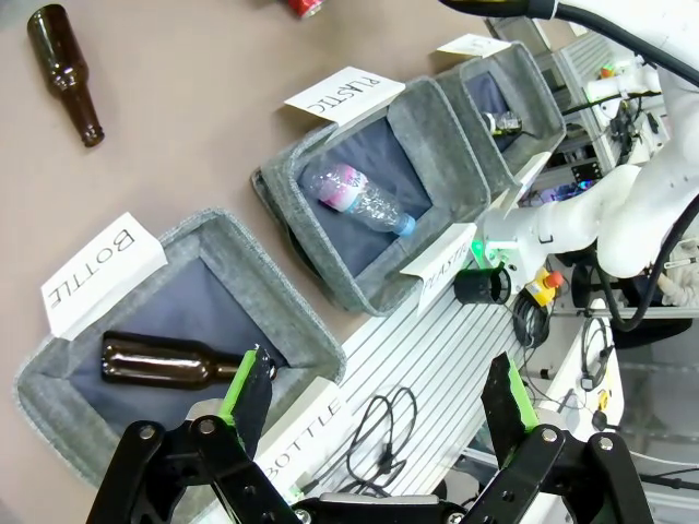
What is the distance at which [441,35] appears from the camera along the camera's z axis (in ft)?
2.368

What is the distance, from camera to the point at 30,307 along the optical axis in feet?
1.053

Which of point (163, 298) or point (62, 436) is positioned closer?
point (62, 436)

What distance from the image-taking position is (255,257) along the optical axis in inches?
15.54

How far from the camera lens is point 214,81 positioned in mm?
463

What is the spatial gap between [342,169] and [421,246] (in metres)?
0.175

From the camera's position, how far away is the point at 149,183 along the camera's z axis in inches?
16.12

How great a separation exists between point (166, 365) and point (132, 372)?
40 millimetres

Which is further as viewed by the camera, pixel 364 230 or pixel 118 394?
pixel 364 230

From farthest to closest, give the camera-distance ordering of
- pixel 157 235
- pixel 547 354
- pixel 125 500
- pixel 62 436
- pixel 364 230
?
pixel 547 354, pixel 364 230, pixel 157 235, pixel 62 436, pixel 125 500

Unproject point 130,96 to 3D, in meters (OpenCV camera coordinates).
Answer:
(-0.283, -0.232, 0.398)

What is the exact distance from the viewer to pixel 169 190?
0.424 meters

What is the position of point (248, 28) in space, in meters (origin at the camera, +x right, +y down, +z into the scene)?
(-0.165, -0.385, 0.498)

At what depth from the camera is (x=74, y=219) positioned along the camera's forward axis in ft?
1.173

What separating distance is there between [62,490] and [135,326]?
8.93 inches

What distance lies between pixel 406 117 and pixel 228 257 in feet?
1.154

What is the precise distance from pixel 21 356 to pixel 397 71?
28.36 inches

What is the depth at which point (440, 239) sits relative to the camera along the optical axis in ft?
1.865

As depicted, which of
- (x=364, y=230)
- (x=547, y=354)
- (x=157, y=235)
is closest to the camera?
(x=157, y=235)

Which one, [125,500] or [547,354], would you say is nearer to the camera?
[125,500]

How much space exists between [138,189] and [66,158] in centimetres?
10.1

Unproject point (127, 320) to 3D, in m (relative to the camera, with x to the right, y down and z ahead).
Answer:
(-0.263, 0.043, 0.398)

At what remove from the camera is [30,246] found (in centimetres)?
32.5
